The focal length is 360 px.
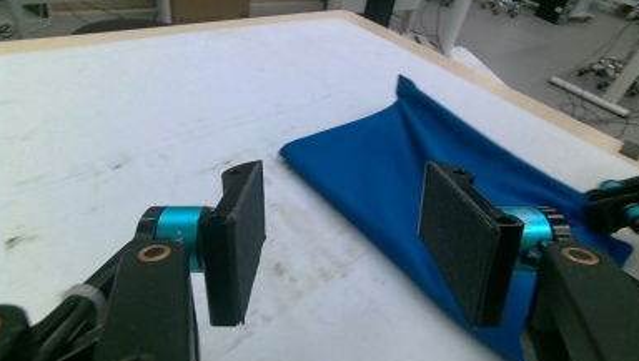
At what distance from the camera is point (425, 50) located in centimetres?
55.0

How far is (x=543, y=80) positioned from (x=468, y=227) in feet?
9.097

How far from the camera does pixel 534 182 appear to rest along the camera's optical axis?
0.300 m

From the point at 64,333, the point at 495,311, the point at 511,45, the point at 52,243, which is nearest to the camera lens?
the point at 64,333

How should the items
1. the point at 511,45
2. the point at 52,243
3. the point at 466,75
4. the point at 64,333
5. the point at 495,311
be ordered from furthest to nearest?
the point at 511,45 > the point at 466,75 > the point at 52,243 > the point at 495,311 > the point at 64,333

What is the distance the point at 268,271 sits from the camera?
206 mm

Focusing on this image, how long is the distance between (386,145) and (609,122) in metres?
2.366

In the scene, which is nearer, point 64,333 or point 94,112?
point 64,333

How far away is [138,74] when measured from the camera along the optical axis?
1.153 ft

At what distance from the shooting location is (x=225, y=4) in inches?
85.99

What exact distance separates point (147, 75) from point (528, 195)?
35.9cm

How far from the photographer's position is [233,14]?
7.399 ft

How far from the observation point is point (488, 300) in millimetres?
81

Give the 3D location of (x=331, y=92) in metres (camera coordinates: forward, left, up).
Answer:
(0.391, -0.013, 0.095)

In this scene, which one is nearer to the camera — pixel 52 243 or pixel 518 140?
pixel 52 243

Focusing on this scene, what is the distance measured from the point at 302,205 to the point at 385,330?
0.325 ft

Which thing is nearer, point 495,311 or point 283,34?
point 495,311

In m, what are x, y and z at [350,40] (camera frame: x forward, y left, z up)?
(0.524, -0.044, 0.201)

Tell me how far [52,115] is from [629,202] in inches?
16.81

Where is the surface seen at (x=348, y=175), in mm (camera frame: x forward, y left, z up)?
(279, -22, 4)

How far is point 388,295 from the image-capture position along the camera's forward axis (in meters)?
0.208

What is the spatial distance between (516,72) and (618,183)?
250.0 cm

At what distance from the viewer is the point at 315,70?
0.425m
